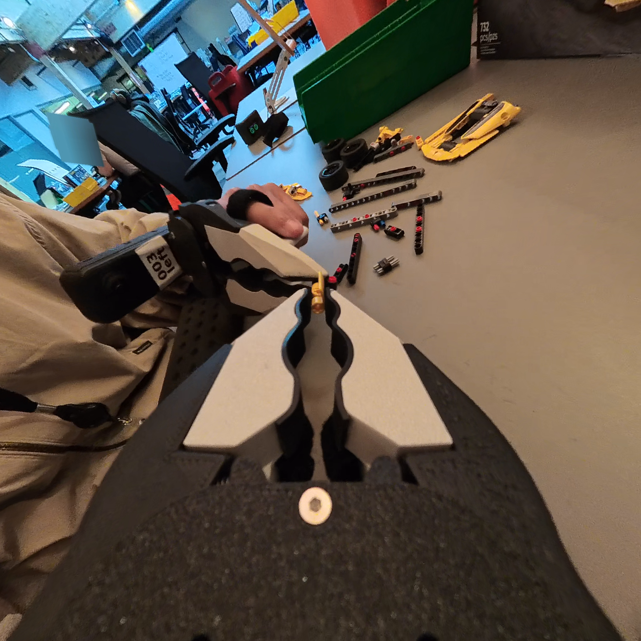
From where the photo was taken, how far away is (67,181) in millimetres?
2970

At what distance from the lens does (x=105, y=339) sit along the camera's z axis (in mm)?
359

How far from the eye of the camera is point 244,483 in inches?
2.20

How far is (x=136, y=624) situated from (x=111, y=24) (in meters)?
7.87

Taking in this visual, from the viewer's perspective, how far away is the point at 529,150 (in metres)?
0.28

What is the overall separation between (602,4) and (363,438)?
50.3 cm

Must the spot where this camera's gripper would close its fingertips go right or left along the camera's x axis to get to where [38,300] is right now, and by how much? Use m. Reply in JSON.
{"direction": "left", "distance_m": 0.318}

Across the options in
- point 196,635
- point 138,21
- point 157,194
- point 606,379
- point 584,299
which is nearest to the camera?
point 196,635

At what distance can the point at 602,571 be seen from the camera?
0.11 meters

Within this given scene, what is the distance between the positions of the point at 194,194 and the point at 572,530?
137.6 cm

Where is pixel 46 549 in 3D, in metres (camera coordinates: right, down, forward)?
(-0.285, 0.239, 0.280)

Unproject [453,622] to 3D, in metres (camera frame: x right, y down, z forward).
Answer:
(0.019, 0.042, 0.038)

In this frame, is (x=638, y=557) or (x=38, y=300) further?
(x=38, y=300)

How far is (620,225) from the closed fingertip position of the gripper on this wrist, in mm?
225

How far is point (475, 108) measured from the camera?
33.0cm

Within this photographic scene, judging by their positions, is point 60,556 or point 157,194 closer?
point 60,556

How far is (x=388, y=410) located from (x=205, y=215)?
0.18m

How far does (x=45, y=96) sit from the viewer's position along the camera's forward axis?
4.94 meters

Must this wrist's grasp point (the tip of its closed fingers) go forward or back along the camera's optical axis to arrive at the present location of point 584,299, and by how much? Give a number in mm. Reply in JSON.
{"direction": "forward", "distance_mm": 24}

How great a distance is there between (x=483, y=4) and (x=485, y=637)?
641 millimetres

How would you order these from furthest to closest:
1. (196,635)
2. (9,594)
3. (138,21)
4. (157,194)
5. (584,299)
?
(138,21), (157,194), (9,594), (584,299), (196,635)

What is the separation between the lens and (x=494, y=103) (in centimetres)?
31.3

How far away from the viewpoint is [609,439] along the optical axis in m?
0.14

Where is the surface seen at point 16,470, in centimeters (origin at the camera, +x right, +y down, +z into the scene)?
(-29.3, 14.5, 26.0)

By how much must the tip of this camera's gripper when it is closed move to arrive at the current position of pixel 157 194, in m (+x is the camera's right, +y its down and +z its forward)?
(-1.860, -1.424, 2.910)

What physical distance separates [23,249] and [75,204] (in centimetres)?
333.3

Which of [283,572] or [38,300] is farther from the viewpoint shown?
[38,300]
